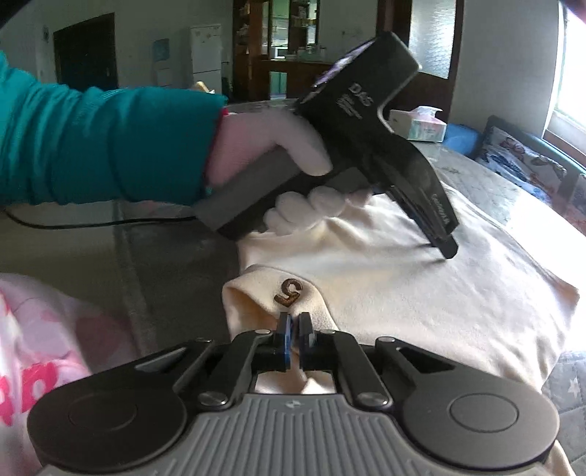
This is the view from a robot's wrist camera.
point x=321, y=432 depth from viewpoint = 4.6 centimeters
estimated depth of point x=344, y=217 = 27.3 centimeters
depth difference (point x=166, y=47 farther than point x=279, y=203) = 289.9 centimeters
